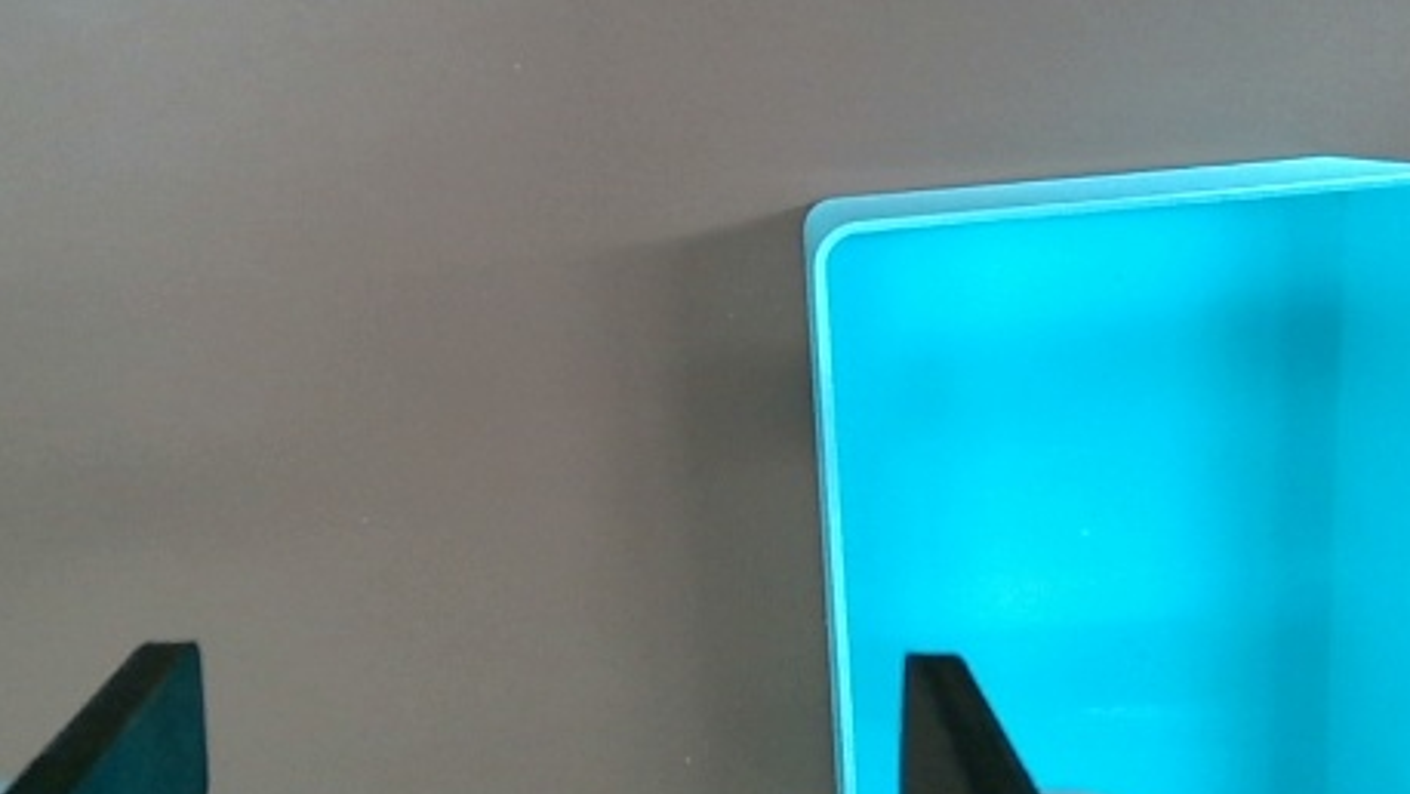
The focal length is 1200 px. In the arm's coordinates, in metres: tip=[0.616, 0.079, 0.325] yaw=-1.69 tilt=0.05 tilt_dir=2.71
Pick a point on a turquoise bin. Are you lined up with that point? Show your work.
Turquoise bin: pixel (1177, 441)
Spot straight below the gripper: (621, 255)
Gap right in the picture ≈ 0.236 m
Gap up in the picture ≈ -0.082 m
Picture right, in the arm's axes = (cos(yaw), sin(yaw)) = (cos(-1.69), sin(-1.69)) = (-0.119, -0.993)
Picture up, in the arm's axes = (-sin(yaw), cos(yaw)) = (0.993, -0.119)
Move = gap right × picture right + gap up × picture up = 0.236 × (-0.119, -0.993) + (-0.082) × (0.993, -0.119) = (-0.110, -0.225) m
Target = tip + move = (0.616, 0.079) + (-0.110, -0.225) = (0.506, -0.146) m
Length of the move = √((-0.110)² + (-0.225)²) = 0.250 m
Lined up (within 0.02 m)? 0.250 ≥ 0.02, so no
